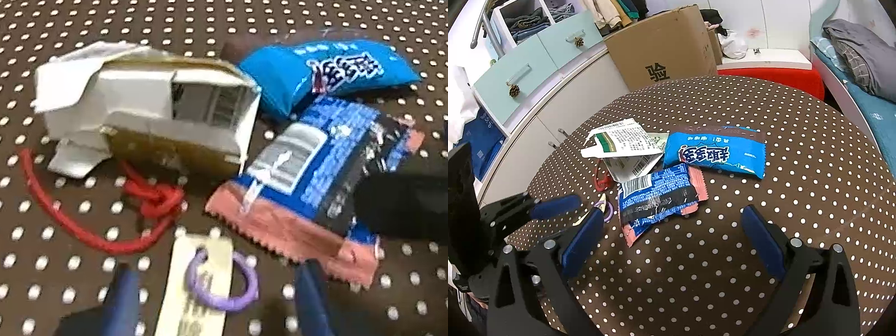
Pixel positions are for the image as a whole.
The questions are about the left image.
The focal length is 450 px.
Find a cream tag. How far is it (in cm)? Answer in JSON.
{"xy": [186, 331], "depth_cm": 12.9}
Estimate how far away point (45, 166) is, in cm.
17.1
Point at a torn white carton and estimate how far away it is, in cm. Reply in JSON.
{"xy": [154, 112], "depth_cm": 14.0}
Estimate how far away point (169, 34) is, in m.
0.239
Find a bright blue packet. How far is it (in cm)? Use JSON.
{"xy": [329, 75], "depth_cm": 19.0}
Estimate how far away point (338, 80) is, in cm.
19.2
